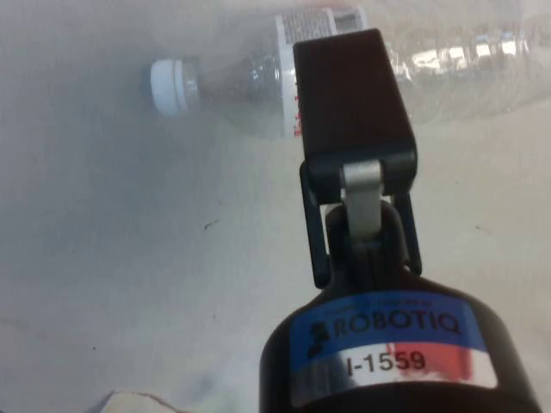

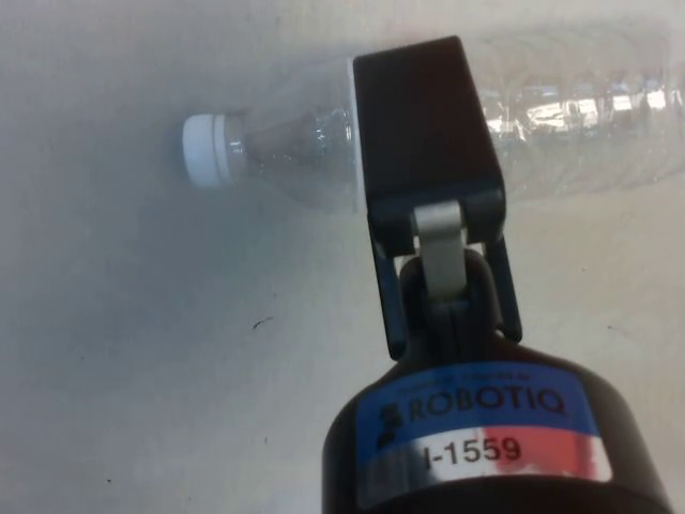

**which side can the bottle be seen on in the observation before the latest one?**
right

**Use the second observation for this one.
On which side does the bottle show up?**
right

